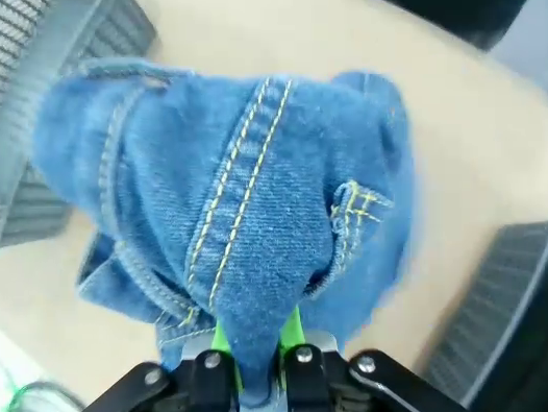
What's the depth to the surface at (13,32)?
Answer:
about 383 mm
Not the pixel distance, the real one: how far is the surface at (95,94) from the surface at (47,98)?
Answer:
about 18 mm
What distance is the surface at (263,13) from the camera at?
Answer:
about 385 mm
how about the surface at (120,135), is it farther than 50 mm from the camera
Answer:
yes
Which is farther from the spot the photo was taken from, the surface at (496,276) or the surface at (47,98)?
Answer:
the surface at (496,276)
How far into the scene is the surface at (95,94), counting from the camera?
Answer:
about 108 mm
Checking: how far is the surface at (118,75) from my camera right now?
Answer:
about 120 mm
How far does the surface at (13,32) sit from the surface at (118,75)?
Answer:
about 438 mm
